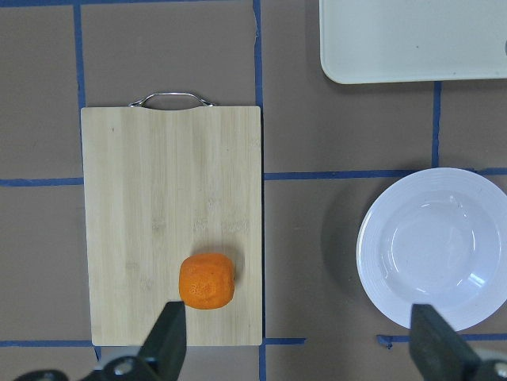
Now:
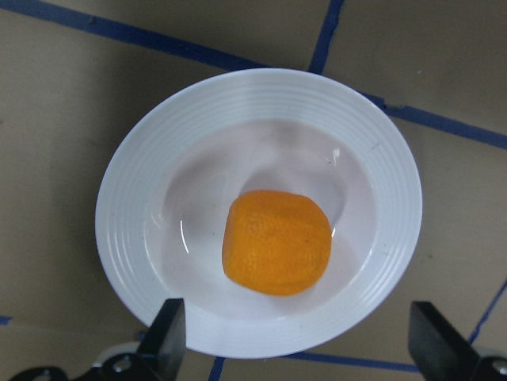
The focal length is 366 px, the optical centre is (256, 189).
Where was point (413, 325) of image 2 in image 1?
on the gripper
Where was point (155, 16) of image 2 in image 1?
[364, 164]
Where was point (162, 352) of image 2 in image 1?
on the gripper
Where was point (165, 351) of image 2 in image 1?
on the gripper
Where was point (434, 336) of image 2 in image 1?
on the gripper
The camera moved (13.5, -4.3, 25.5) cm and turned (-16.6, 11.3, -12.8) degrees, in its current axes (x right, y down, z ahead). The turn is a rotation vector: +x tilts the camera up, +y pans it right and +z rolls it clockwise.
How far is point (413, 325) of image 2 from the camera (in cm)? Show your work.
Match in image 1: it moves with the camera, so can't triangulate
Depth by eye ≈ 14.4 cm
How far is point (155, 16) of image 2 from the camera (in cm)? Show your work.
Match in image 1: (364, 164)
Lens distortion: small
Corrected for the turn = (364, 164) rotated by (16.6, -11.3, 12.8) degrees = (308, 74)
Disparity in x = 308 - 155 = 153 px
Pixels from centre = 308 - 256 = 52 px
Depth = (focal length · move right - pixels from centre · move ahead) / disparity = (366 · 13.5 - 52 · 25.5) / 153 = (4941 - 1326) / 153 = 3615 / 153 = 23.6 cm
